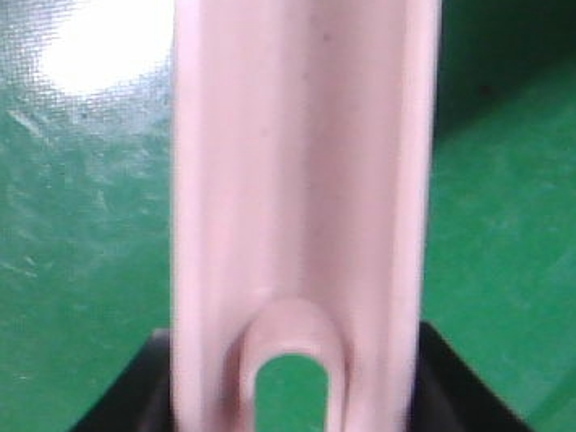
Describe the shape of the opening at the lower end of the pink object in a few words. An arch with a rounded top
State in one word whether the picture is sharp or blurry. Blurry
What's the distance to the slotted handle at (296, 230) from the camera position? 11.3 centimeters
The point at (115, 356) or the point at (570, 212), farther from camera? The point at (115, 356)
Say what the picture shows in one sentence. A close-up of a long pale pink object with raised edges and a slot near its lower end, above a shiny green surface, with dark gripper parts at the bottom of the view.
